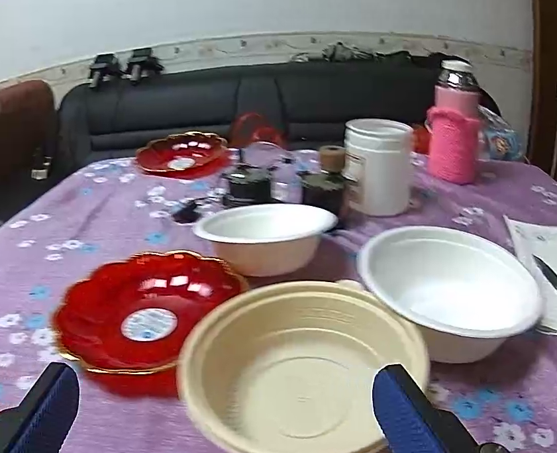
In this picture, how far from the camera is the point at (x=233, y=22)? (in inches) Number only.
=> 63.3
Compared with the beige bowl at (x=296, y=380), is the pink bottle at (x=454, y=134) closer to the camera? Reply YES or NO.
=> NO
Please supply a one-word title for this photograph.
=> Tableware
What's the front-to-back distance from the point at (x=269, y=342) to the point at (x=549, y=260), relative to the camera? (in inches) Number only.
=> 3.5
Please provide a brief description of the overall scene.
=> Several bowls and red dishes with scalloped, gold-coloured rims are arranged on a table covered with a purple floral cloth. Behind them stand small dark bottles, a white container and a pink bottle. A black padded seat rests against a pale wall with a patterned border.
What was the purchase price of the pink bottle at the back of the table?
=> The photo cannot show its price.
